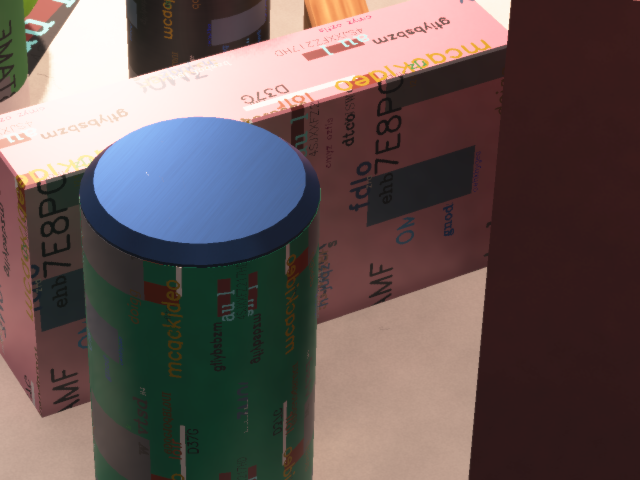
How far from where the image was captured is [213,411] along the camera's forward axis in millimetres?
608

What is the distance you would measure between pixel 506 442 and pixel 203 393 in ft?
0.28

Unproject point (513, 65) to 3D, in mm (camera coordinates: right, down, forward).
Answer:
(45, -40, 507)

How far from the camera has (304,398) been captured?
0.63 m

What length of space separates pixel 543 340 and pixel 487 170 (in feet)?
0.61

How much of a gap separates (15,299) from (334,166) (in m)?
0.11

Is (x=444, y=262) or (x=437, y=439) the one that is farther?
(x=444, y=262)

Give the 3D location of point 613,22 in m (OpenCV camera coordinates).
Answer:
(0.066, -0.049, 0.495)

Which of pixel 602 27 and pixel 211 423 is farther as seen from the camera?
pixel 211 423

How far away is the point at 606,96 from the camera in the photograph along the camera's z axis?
0.51m

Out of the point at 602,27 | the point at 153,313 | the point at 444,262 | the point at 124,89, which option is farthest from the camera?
the point at 444,262

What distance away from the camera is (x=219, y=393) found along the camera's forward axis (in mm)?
604

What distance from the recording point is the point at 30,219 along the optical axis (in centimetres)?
65.0

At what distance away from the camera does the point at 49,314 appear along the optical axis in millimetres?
676

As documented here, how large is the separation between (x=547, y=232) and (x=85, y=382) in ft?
0.71

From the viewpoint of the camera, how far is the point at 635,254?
53.4 cm

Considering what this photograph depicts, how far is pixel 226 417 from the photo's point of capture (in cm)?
61.0
